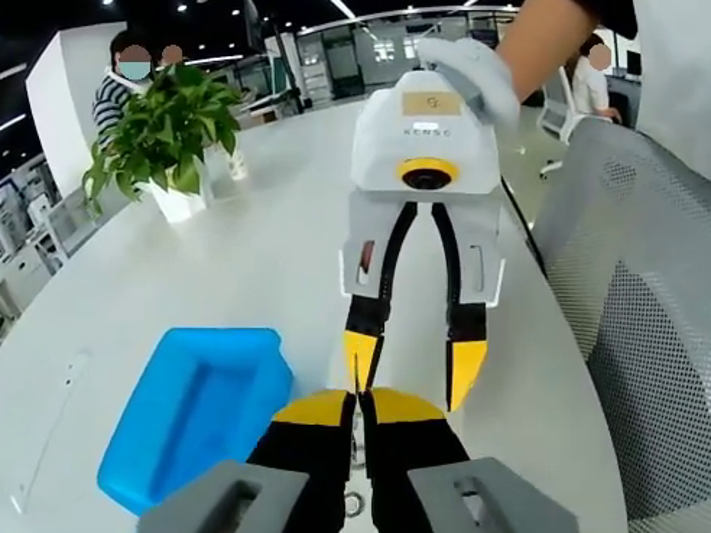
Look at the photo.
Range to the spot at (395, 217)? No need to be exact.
Maybe 7 inches.
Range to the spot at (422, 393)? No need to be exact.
Maybe 8 inches.
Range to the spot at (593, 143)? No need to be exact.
Maybe 8 inches.
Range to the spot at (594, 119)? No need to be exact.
Maybe 8 inches.
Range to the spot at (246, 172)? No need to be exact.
Maybe 30 inches.
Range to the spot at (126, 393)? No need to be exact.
Maybe 10 inches.
